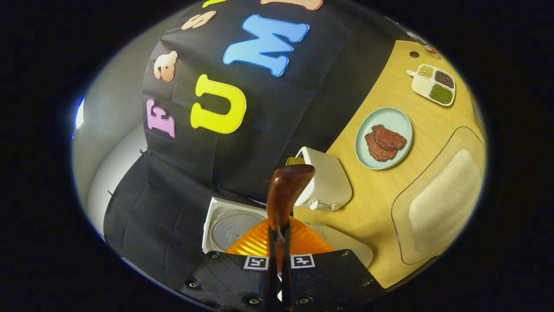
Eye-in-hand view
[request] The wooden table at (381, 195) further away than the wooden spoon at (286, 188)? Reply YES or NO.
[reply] YES.
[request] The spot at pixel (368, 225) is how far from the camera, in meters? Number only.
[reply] 0.269
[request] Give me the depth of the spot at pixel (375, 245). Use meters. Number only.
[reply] 0.210
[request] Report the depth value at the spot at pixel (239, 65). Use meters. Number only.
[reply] 0.426
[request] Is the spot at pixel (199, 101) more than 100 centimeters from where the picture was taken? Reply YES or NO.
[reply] NO.
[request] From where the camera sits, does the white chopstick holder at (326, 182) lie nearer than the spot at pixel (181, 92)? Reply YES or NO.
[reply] YES.
